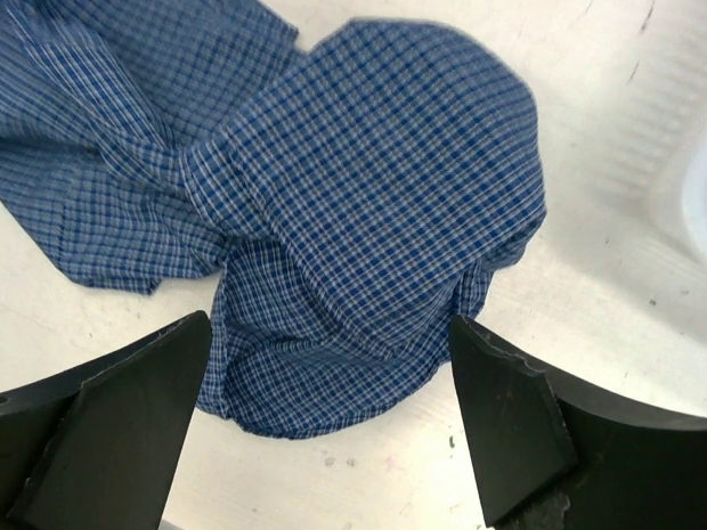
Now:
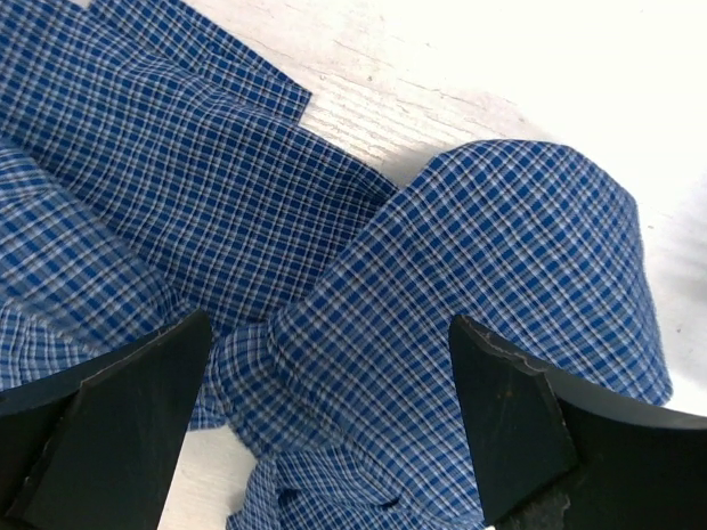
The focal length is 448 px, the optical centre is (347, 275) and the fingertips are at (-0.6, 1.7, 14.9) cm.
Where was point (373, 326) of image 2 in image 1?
[303, 161]
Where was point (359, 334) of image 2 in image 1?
[289, 165]
